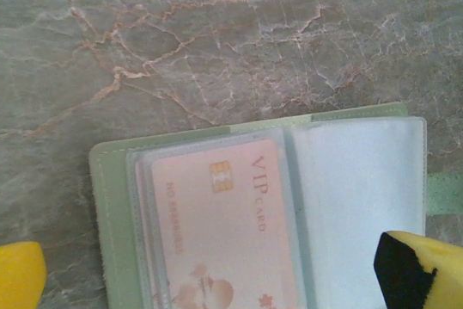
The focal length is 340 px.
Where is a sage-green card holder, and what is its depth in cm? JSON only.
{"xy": [109, 200], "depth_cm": 13.1}
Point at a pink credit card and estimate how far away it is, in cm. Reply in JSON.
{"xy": [227, 244], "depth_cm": 13.5}
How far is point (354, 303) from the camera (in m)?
0.156
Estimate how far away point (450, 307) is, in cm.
6.6
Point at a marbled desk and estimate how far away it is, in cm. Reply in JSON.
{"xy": [191, 20], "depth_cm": 14.7}
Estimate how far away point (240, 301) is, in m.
0.136
